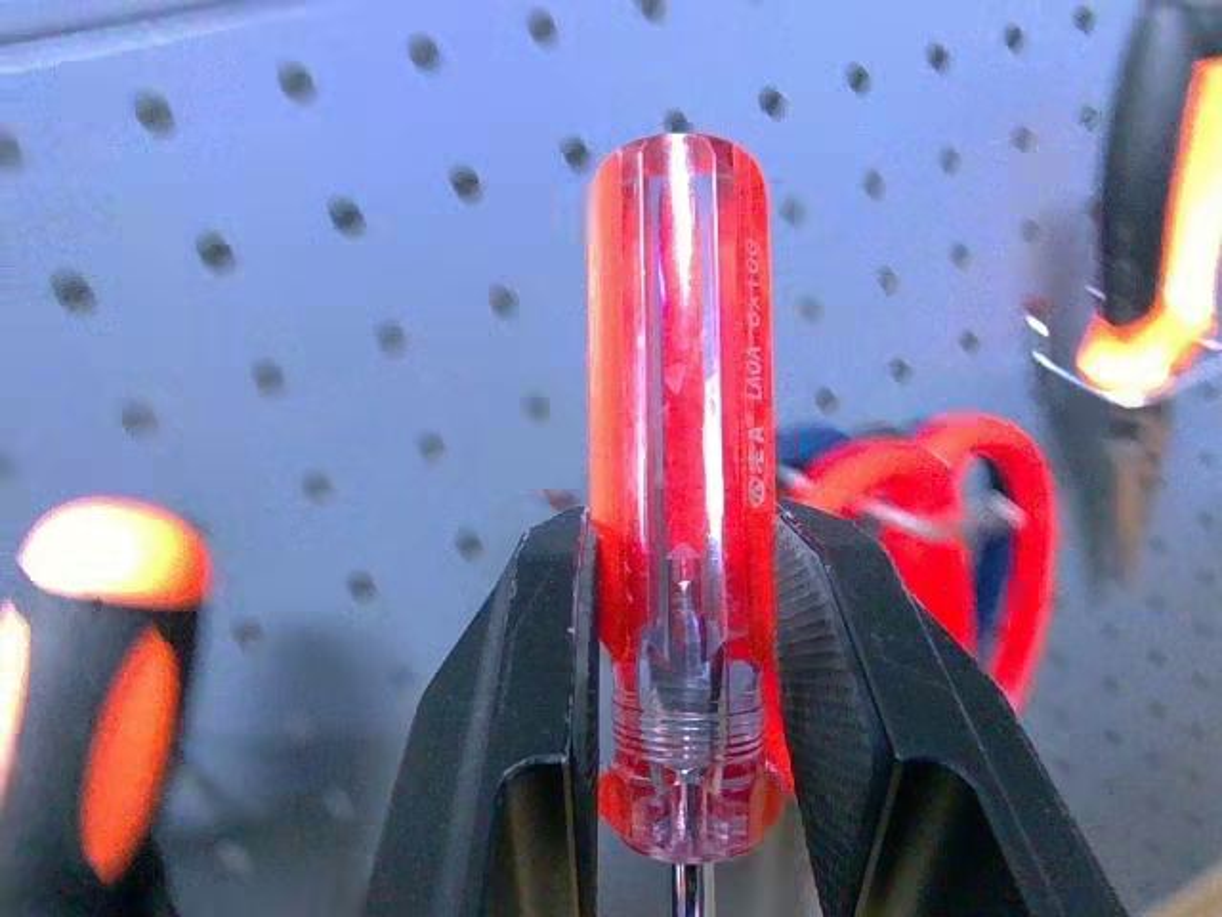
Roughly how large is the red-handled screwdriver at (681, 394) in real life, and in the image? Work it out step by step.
Actual size ≈ 9.0 cm
Opposite edges: (672, 134), (699, 859)
Size in pixels = √((699 − 672)² + (859 − 134)²) = 726 px
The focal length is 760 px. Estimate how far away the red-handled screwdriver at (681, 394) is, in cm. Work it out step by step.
Distance = focal length × actual size / size in pixels = 760 × 9.0 / 726 = 9.4 cm
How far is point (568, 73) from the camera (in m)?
0.159
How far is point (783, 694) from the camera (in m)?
0.090
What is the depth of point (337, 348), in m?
0.158
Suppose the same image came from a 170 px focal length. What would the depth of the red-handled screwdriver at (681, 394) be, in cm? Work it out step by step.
Distance = focal length × actual size / size in pixels = 170 × 9.0 / 726 = 2.1 cm
